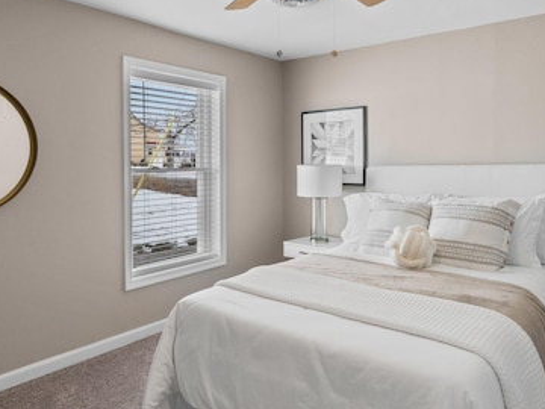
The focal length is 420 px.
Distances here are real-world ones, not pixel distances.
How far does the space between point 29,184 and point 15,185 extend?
0.11 m

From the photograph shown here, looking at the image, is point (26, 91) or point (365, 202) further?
point (365, 202)

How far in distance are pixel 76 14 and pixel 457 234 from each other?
2920mm

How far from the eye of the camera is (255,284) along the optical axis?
2253 mm

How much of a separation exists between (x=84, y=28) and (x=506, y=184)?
319 cm

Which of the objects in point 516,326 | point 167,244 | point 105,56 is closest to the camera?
point 516,326

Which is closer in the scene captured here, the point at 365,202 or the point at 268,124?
the point at 365,202

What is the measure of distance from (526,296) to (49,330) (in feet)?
9.47

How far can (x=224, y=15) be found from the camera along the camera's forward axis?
10.00 feet

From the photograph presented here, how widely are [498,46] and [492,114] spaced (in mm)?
515

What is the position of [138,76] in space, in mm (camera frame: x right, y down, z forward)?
(-1044, -1019, 3375)

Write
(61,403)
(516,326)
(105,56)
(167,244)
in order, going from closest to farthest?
1. (516,326)
2. (61,403)
3. (105,56)
4. (167,244)

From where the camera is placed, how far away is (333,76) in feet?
13.2

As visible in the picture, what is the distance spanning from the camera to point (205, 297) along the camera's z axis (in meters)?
2.14

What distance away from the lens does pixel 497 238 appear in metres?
2.46

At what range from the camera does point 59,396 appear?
2.69 metres

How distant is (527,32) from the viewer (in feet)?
9.41

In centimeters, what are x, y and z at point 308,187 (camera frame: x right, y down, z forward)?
(32, -16, 362)

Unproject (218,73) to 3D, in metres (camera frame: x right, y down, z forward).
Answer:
(-0.48, -1.20, 3.82)

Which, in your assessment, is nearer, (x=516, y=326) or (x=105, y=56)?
(x=516, y=326)

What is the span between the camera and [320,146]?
4175mm

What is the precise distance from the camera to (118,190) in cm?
329

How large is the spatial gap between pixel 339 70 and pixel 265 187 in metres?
1.39
